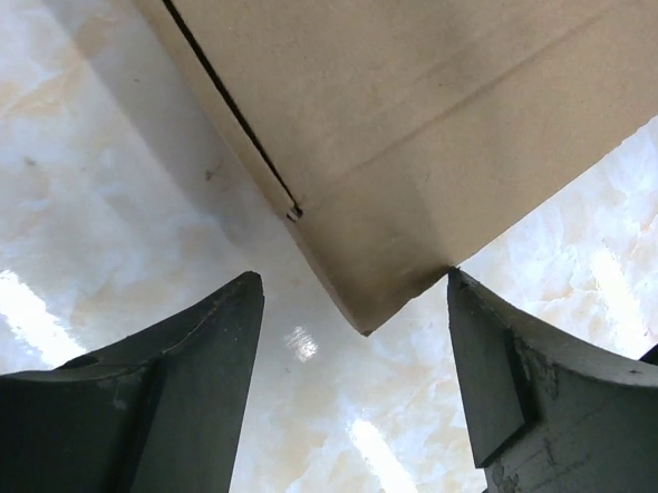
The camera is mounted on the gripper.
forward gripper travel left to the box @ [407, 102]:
0.020 meters
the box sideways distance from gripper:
right: 0.014 meters
